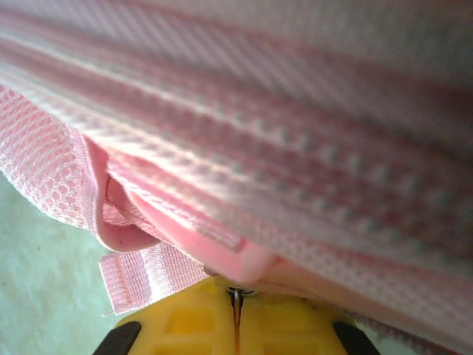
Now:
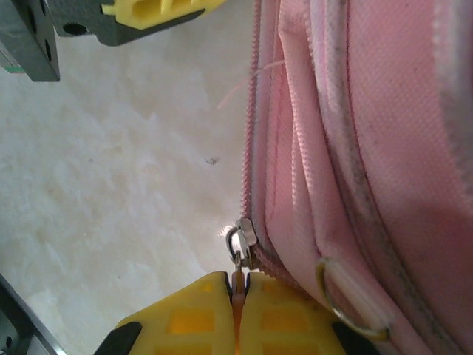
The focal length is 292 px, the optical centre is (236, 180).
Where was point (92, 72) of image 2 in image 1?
hidden
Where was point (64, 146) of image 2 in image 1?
[15, 234]
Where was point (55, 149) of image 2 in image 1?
[7, 239]
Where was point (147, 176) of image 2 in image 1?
[90, 263]
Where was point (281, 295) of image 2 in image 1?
on the gripper
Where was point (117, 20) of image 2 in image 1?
moved
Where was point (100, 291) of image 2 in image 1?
out of view
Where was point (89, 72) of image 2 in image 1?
hidden
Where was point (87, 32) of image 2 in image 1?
moved
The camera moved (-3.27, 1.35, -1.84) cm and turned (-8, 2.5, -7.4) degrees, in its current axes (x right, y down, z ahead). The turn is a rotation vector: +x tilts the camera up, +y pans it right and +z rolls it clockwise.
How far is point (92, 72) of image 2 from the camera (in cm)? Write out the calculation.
Same point in image 1: hidden, so can't triangulate
Estimated depth ≈ 18.0 cm
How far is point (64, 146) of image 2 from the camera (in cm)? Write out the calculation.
Same point in image 1: (15, 234)
Lens distortion: small
Without the rotation = (15, 234) rotated by (8, -2.5, 7.4) degrees = (-6, 164)
Disparity in x = -6 - 64 = -70 px
Pixels from centre = -6 - 236 = -242 px
Depth = (focal length × move right - pixels from centre × move ahead) / disparity = (292 × (-3.27) - (-242) × (-1.84)) / (-70) = (-954.84 - 445.28) / (-70) = -1400.12 / (-70) = 20.0 cm
